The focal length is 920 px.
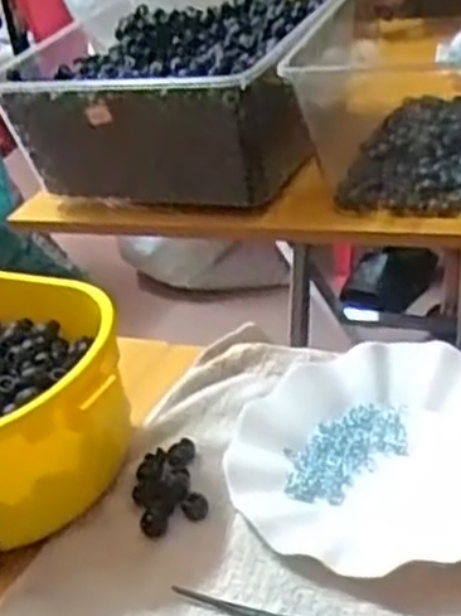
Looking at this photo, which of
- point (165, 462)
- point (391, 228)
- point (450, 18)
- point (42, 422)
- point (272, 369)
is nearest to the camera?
point (42, 422)

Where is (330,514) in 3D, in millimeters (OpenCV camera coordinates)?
(57, 117, 515)

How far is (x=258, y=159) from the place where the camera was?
0.844m

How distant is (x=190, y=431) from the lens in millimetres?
606

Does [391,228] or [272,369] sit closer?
[272,369]

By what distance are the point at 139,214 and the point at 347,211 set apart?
0.699 ft

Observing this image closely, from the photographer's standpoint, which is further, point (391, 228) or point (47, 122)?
point (47, 122)

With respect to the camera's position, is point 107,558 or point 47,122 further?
point 47,122

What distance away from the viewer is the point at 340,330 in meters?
1.426

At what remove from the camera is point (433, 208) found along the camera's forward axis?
795mm

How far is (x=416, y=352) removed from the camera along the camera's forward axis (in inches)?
23.22

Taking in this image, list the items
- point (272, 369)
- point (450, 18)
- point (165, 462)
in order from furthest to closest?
point (450, 18)
point (272, 369)
point (165, 462)

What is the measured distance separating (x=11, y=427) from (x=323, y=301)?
37.57 inches

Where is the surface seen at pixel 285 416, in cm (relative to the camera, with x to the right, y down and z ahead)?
(3.5, 6.8, 57.3)

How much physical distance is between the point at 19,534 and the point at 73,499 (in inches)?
1.40

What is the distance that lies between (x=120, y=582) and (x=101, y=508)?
5.5 centimetres

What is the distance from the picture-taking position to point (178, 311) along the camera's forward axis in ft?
5.879

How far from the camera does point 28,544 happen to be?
21.10 inches

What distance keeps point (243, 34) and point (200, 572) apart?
24.94 inches

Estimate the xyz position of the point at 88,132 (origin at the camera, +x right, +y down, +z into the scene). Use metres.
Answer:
(-0.133, -0.165, 0.882)

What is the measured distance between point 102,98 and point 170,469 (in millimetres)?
401

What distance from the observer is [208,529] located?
1.735 feet

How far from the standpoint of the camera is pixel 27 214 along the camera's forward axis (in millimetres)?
955
